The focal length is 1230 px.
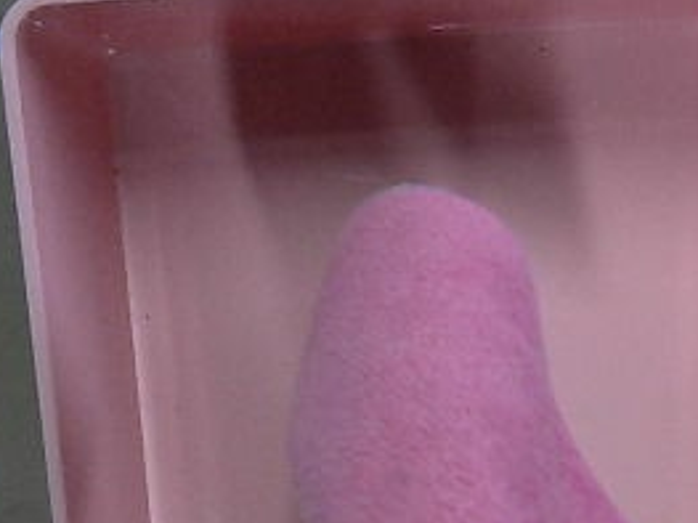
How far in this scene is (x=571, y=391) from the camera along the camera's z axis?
46.1 cm

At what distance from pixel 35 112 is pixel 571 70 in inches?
7.72

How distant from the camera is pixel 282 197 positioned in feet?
1.479

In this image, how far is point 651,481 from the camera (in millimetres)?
464

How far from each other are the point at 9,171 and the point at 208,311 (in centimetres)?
8.7

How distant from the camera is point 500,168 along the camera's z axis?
0.452m

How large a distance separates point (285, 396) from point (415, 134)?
0.108 meters

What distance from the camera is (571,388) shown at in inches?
18.16

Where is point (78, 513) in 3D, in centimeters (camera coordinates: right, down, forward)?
(-8.1, 7.5, 36.6)

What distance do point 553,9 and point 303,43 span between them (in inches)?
3.49

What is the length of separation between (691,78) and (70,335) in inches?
9.48

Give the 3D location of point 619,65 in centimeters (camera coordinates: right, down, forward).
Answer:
(9.9, -7.2, 45.0)

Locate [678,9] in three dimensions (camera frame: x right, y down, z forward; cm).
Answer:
(11.4, -8.7, 42.6)

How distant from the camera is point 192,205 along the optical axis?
0.450 metres

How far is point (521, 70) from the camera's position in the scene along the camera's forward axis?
0.449 metres

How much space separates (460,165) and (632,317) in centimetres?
8.7

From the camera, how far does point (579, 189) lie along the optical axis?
45.4 cm

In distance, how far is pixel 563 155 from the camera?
45.3 centimetres
